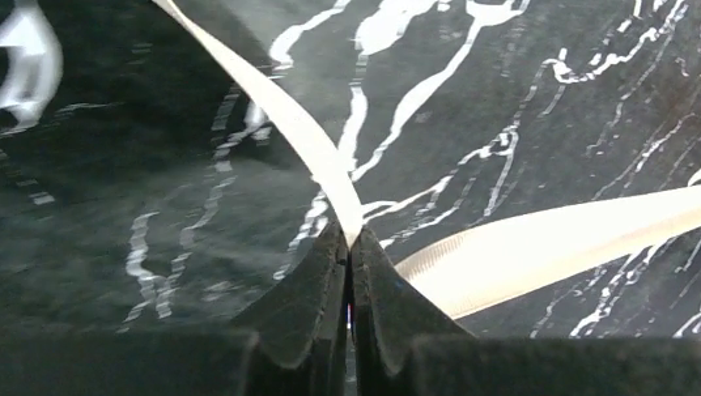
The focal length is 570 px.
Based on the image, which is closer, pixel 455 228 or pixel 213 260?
pixel 213 260

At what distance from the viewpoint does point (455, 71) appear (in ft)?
0.566

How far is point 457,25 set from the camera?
16.3 cm

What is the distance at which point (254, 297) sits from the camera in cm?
19.4

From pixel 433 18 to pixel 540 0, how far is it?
1.53 inches

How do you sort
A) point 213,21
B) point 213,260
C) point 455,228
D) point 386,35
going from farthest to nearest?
1. point 455,228
2. point 213,260
3. point 386,35
4. point 213,21

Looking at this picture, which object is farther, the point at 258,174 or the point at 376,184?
the point at 376,184

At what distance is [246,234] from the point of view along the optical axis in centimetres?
17.6

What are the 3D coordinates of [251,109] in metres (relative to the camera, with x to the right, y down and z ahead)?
(-0.026, -0.024, 0.150)

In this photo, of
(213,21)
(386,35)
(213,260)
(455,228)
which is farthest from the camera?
(455,228)

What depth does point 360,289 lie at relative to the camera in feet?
0.323

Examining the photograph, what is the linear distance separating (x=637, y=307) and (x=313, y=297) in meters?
0.312

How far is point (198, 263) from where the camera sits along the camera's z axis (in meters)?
0.174

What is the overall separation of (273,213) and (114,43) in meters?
0.070

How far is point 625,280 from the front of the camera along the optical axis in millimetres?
314

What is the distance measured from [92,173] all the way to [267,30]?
5.7 centimetres

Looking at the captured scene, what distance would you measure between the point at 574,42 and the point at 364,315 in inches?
5.64

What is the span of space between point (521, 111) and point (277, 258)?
0.098m

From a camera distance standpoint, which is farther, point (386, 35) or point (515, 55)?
point (515, 55)

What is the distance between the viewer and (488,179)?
0.210 m

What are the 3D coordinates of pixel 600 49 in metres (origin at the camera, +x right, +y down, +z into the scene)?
(0.088, -0.053, 0.195)

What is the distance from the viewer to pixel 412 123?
178 millimetres

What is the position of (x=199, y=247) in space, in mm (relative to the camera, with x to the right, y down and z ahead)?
(-45, 15, 171)
